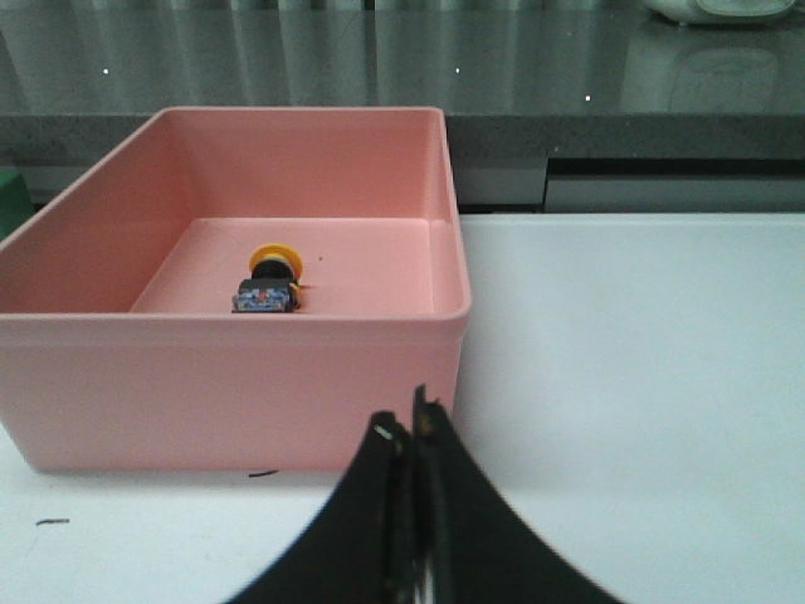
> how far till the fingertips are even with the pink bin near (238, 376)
Around 6 inches.
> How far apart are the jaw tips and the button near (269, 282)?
Around 13 inches.
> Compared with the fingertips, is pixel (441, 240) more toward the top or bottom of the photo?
Top.
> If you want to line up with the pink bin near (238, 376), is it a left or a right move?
Left.
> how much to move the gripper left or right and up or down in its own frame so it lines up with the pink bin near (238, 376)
Left: 3 inches, down: 3 inches.
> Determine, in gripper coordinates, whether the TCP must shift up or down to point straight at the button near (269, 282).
Down.
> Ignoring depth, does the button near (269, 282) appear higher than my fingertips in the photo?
Yes.
